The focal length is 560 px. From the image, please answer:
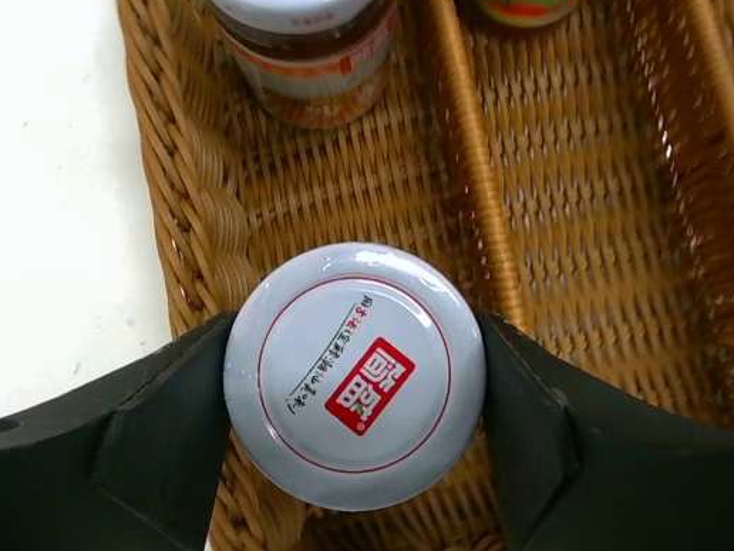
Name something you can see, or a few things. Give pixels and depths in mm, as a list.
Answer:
- white-lidded brown jar (354, 375): 123 mm

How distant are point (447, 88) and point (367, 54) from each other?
0.030 meters

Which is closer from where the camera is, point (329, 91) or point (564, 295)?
point (329, 91)

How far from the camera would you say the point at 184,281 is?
174mm

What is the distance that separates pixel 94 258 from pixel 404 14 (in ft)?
0.551

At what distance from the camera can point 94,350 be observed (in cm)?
23.4

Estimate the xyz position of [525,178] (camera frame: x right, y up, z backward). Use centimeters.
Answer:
(6.6, 4.0, -22.8)

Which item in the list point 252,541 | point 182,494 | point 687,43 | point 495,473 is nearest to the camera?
point 182,494

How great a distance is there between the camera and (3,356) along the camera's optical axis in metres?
0.235

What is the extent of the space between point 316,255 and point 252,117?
5.06 inches

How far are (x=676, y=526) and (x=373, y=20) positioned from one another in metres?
0.148

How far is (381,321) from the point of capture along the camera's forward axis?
4.83 inches

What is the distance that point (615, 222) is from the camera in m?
0.224

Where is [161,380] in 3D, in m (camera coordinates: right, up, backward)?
(-0.037, -0.019, -0.100)

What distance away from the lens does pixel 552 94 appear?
0.757 ft

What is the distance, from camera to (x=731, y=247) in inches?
7.50

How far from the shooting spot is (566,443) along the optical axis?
8.2 centimetres

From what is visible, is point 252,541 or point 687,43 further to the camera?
point 687,43
